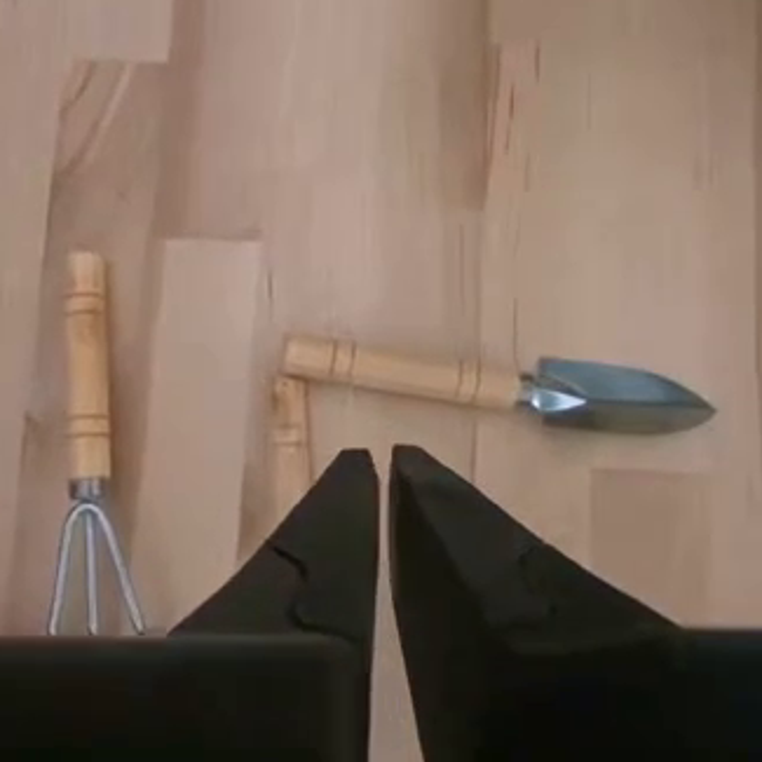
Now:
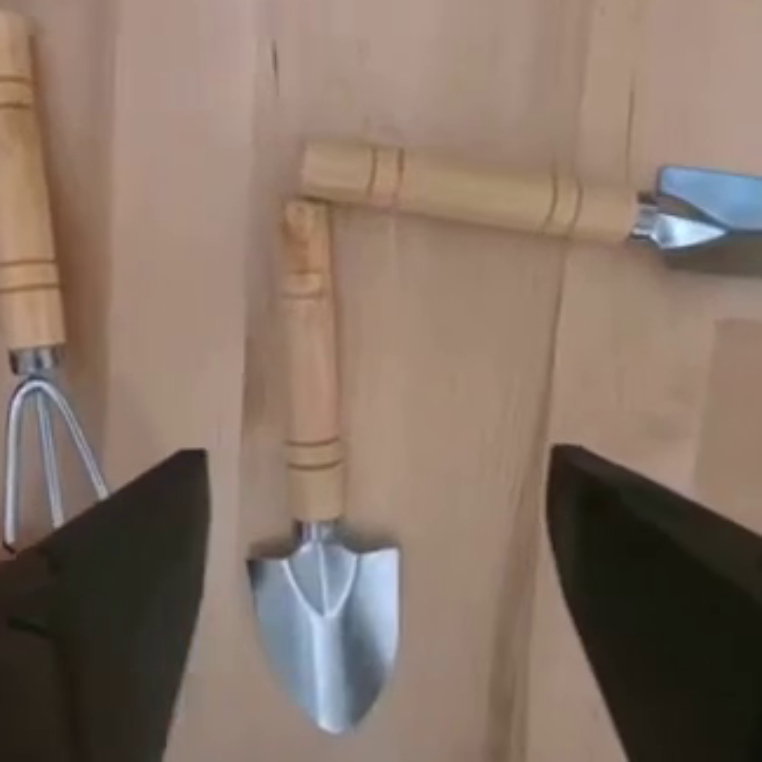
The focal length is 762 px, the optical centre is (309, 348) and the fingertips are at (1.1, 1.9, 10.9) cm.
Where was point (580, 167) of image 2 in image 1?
[483, 358]
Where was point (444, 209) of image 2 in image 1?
[384, 383]
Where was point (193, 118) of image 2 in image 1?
[212, 322]
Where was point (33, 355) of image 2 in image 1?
[87, 484]
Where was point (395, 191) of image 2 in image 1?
[349, 370]
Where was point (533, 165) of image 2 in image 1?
[446, 354]
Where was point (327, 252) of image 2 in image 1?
[303, 413]
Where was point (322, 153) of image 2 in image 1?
[299, 344]
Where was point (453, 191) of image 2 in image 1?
[389, 370]
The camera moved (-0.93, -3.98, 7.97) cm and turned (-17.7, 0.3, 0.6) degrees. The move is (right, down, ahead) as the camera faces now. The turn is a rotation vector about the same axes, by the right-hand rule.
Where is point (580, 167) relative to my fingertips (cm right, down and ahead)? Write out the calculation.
Same point in image 1: (483, 358)
Lens distortion: small
With the camera's turn undone = (483, 358) rotated by (17.7, -0.3, -0.6) degrees = (485, 114)
Shift in x = 485 - 580 = -95 px
Pixels from centre = 485 - 309 = 176 px
Depth = (focal length * move right - pixels from centre * move ahead) / shift = (762 * (-0.93) - 176 * 7.97) / (-95) = (-708.66 - 1402.72) / (-95) = -2111.38 / (-95) = 22.2 cm
Right of the camera = (x - centre x) * depth / focal length = (580 - 309) * 22.2 / 762 = 7.9 cm
Down from the camera = (y - centre y) * depth / focal length = (167 - 348) * 22.2 / 762 = -5.3 cm
Offset = (right, down, depth) - fingertips = (7.9, -5.3, 22.2) - (1.1, 1.9, 10.9) = (6.8, -7.2, 11.3) cm
Is that point where the fingertips would close? no
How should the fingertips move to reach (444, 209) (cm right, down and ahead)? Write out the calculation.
Same point in image 1: (384, 383)
Lens distortion: small
With the camera's turn undone = (384, 383) rotated by (17.7, -0.3, -0.6) degrees = (382, 142)
Shift in y = 142 - 209 = -67 px
Pixels from centre = 142 - 348 = -206 px
Depth = (focal length * move down - pixels from centre * move ahead) / shift = (762 * (-3.98) - (-206) * 7.97) / (-67) = (-3032.76 - (-1641.82)) / (-67) = -1390.94 / (-67) = 20.8 cm
Right of the camera = (x - centre x) * depth / focal length = (444 - 309) * 20.8 / 762 = 3.7 cm
Down from the camera = (y - centre y) * depth / focal length = (209 - 348) * 20.8 / 762 = -3.8 cm
Offset = (right, down, depth) - fingertips = (3.7, -3.8, 20.8) - (1.1, 1.9, 10.9) = (2.6, -5.7, 9.9) cm
Is that point where the fingertips would close? no
